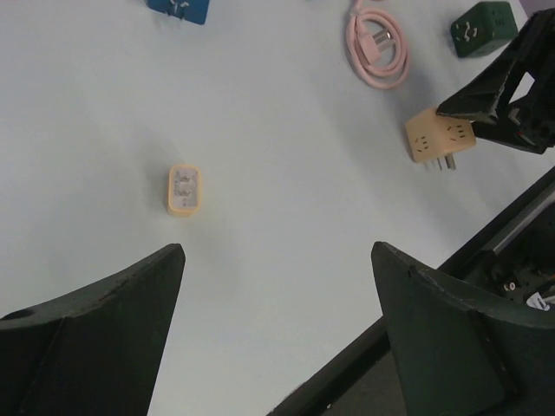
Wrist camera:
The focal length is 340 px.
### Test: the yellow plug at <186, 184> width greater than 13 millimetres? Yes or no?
yes

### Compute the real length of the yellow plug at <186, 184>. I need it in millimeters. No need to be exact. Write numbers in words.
forty-six millimetres

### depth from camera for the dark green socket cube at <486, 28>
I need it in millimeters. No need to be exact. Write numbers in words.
four hundred fifty-two millimetres

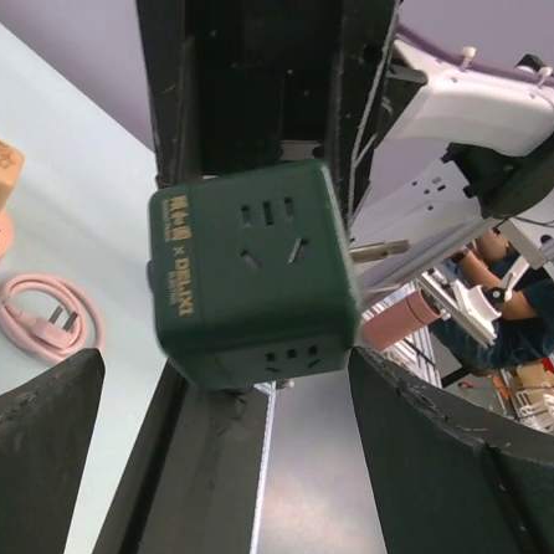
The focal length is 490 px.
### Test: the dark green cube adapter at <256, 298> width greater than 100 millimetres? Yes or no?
no

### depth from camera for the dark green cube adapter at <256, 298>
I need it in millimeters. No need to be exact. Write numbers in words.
one hundred twenty-seven millimetres

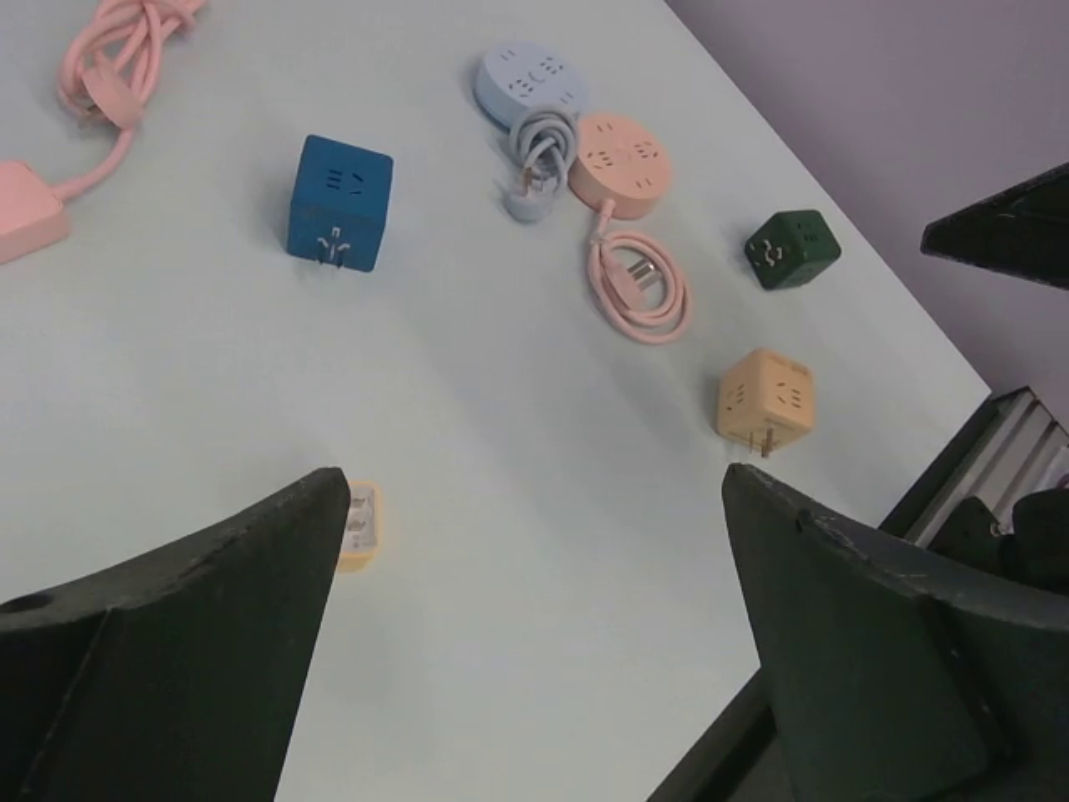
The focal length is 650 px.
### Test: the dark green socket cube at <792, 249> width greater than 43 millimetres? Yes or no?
yes

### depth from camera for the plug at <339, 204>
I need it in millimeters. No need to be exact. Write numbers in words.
four hundred eleven millimetres

